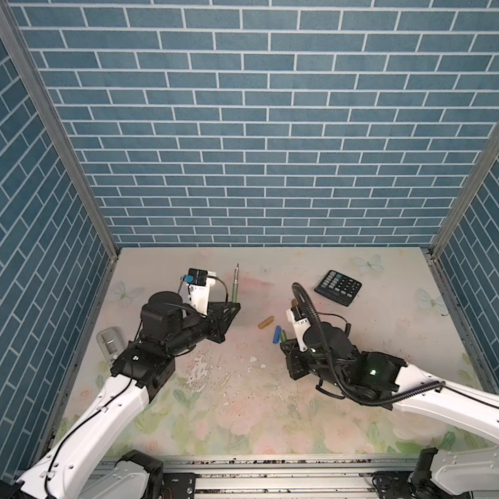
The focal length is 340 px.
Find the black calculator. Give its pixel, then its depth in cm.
(341, 288), 109.9 cm
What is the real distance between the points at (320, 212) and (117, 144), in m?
0.652
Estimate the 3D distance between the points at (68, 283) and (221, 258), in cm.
48.7
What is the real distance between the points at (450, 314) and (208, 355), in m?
0.764
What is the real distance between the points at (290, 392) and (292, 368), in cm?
26.5
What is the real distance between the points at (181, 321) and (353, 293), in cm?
66.2
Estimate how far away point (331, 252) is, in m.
1.242
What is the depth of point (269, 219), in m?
1.175
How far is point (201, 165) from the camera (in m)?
1.012
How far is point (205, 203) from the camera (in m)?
1.116
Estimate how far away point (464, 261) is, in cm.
111.8
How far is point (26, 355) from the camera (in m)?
0.810
